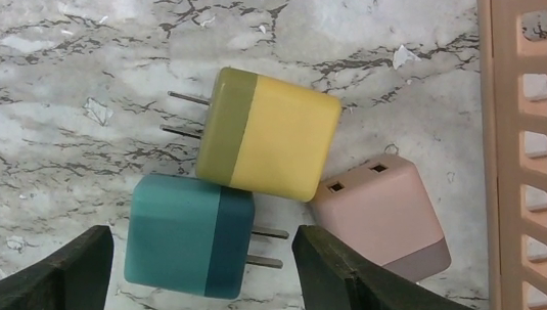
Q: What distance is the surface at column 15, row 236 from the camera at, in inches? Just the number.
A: 7.0
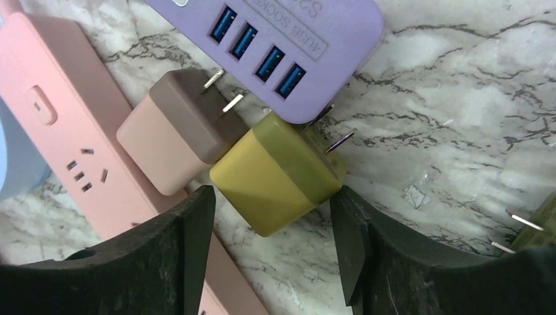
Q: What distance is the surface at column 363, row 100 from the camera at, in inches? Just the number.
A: 5.3
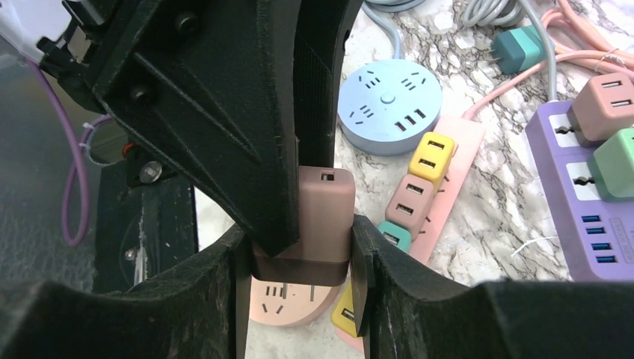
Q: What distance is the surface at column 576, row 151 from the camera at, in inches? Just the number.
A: 10.7
